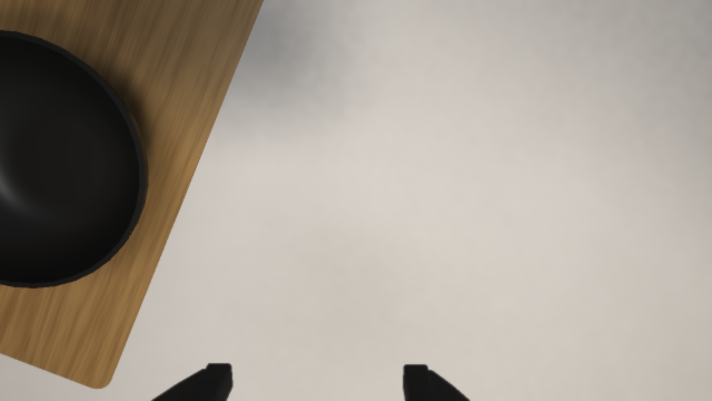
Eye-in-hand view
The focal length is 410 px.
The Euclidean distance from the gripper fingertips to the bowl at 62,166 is 23.7 centimeters.
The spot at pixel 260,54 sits 20.1 centimeters from the gripper's fingertips.
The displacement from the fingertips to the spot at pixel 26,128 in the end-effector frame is 19.1 centimeters to the left, 5.4 centimeters up and 15.9 centimeters forward.
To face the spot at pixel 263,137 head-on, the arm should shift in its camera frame up.
